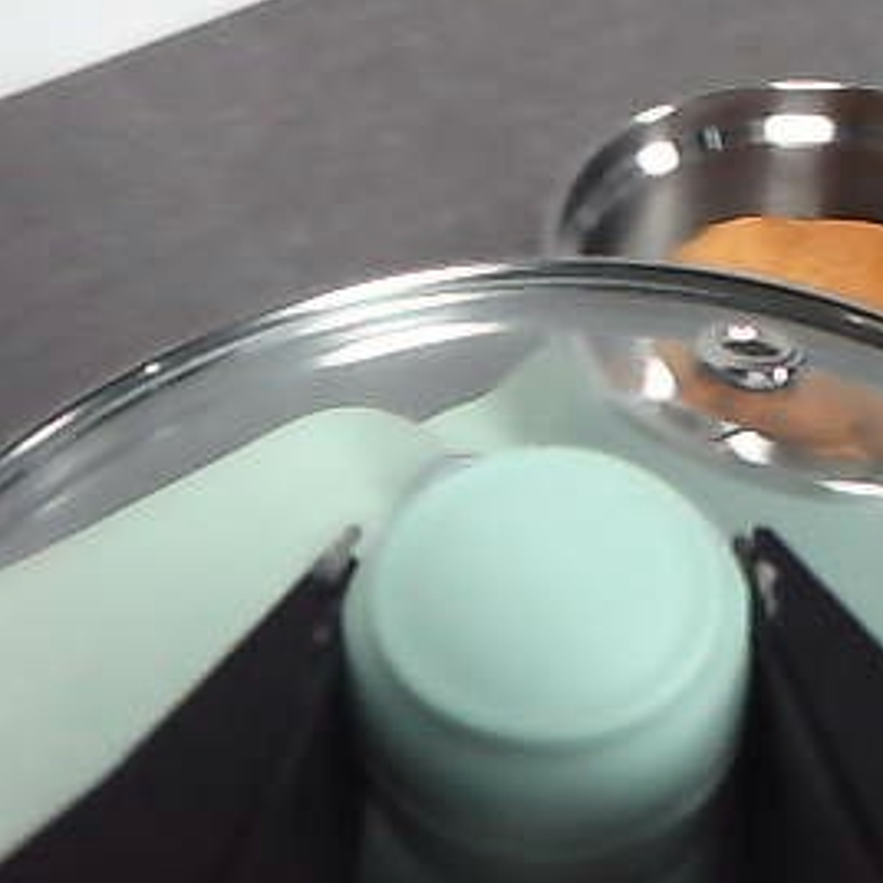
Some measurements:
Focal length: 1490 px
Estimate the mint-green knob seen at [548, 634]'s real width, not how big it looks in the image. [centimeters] 2.7 cm
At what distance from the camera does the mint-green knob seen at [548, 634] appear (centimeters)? 10.6 cm
